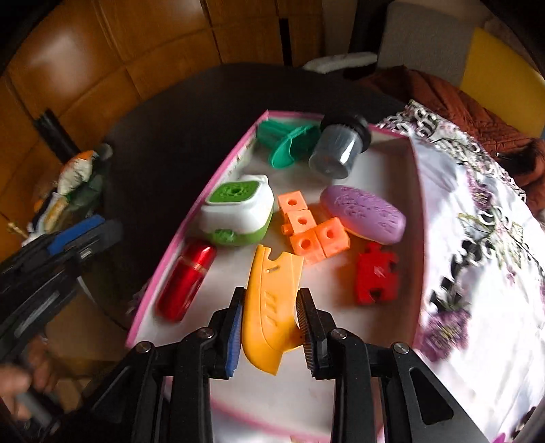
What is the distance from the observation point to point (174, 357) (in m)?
0.066

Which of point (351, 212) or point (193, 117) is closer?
point (351, 212)

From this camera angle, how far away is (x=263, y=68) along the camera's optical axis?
1.444 ft

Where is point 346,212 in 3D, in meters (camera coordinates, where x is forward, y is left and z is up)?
(0.153, -0.058, 0.020)

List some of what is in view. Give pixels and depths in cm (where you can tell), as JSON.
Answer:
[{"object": "pink-rimmed white tray", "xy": [204, 197]}, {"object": "red bottle", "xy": [187, 279], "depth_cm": 14.8}, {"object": "green-and-white box", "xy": [238, 211], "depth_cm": 13.6}, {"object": "embroidered white cloth", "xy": [477, 238]}, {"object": "grey cup", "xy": [337, 150], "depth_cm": 17.1}]

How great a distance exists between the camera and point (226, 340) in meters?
0.074

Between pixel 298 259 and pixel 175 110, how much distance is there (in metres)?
0.459

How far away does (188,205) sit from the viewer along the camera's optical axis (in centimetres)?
21.9

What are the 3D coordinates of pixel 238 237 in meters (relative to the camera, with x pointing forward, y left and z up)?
(0.142, 0.022, 0.001)

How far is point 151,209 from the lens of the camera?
22.8 centimetres

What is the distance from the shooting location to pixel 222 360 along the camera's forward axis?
0.066m

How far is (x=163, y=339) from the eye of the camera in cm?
14.5

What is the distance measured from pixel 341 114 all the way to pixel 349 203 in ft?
0.342

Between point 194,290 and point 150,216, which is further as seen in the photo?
point 150,216

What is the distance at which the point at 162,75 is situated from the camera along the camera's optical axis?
1.782ft

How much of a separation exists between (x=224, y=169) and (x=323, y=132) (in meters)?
0.108

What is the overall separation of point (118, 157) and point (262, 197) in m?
0.394

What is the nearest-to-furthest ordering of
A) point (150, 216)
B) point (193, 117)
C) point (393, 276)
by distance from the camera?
point (393, 276) → point (150, 216) → point (193, 117)
